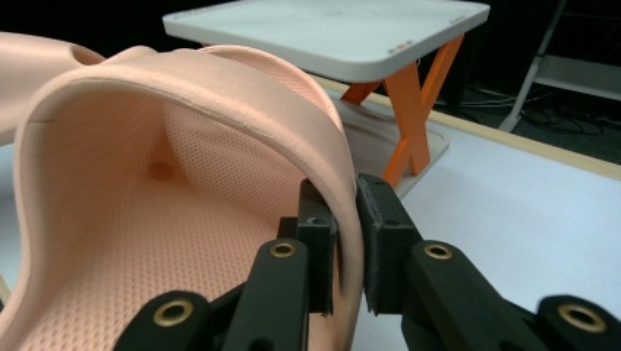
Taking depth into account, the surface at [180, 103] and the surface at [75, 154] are 5.2 cm apart.
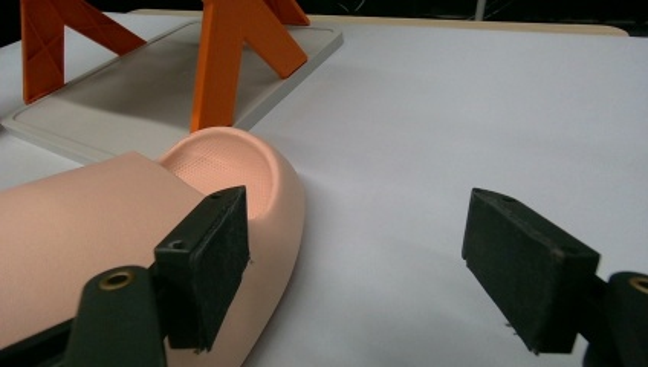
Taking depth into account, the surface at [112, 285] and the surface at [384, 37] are 35.2 cm apart.
